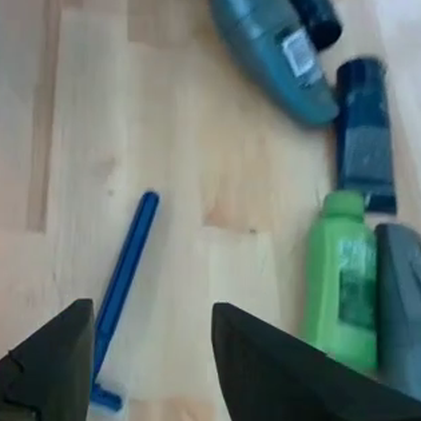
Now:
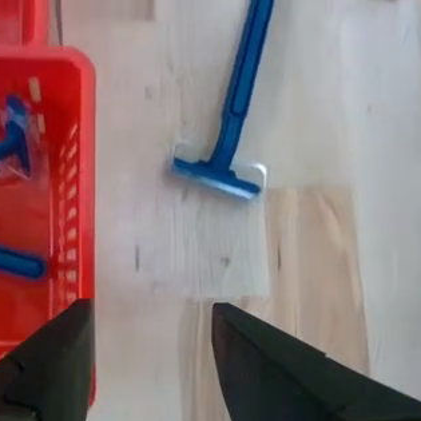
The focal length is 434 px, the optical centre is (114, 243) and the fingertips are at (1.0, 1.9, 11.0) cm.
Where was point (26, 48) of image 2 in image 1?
out of view
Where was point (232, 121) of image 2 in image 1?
[100, 339]
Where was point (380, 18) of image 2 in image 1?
[243, 246]
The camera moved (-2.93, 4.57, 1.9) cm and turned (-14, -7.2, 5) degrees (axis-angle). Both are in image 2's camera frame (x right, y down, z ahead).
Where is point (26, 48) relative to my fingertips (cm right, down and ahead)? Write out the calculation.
Match in image 1: out of view, so can't triangulate
Estimated depth ≈ 13.1 cm
Right of the camera = (x - centre x) × depth / focal length = (26 - 114) × 13.1 / 434 = -2.7 cm
Down from the camera = (y - centre y) × depth / focal length = (48 - 243) × 13.1 / 434 = -5.9 cm
Offset = (right, down, depth) - fingertips = (-2.7, -5.9, 13.1) - (1.0, 1.9, 11.0) = (-3.7, -7.8, 2.1) cm
Would the fingertips close on that exact spot? no
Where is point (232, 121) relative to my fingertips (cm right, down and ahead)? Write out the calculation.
Match in image 1: (100, 339)
Lens distortion: small
With the camera's turn undone = (100, 339) rotated by (14, 7.2, -5) degrees = (158, 230)
Parallax in y = 230 - 121 = 109 px
Pixels from centre = 230 - 243 = -13 px
Depth = (focal length × move down - pixels from centre × move ahead) / parallax = (434 × 4.57 - (-13) × 1.9) / 109 = (1983.38 - (-24.7)) / 109 = 2008.08 / 109 = 18.4 cm
Right of the camera = (x - centre x) × depth / focal length = (232 - 114) × 18.4 / 434 = 5.0 cm
Down from the camera = (y - centre y) × depth / focal length = (121 - 243) × 18.4 / 434 = -5.2 cm
Offset = (right, down, depth) - fingertips = (5.0, -5.2, 18.4) - (1.0, 1.9, 11.0) = (4.0, -7.1, 7.4) cm
Would the fingertips close on that exact spot? no
